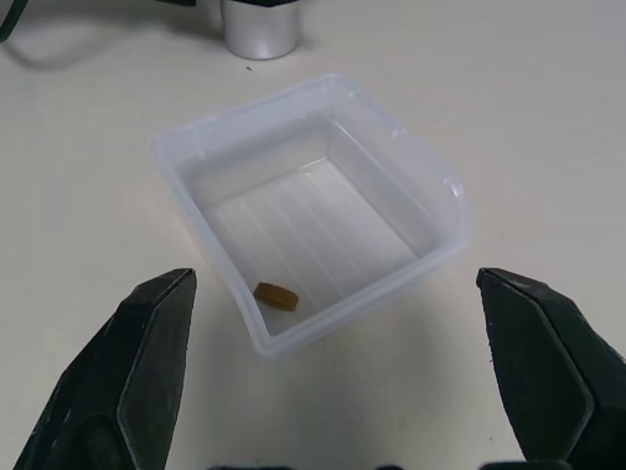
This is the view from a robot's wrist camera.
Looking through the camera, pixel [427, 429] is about 0.17 m away.
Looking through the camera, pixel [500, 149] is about 0.28 m away.
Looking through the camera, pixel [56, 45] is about 0.34 m away.
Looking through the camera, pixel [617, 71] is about 0.33 m away.
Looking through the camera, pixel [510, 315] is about 0.11 m away.
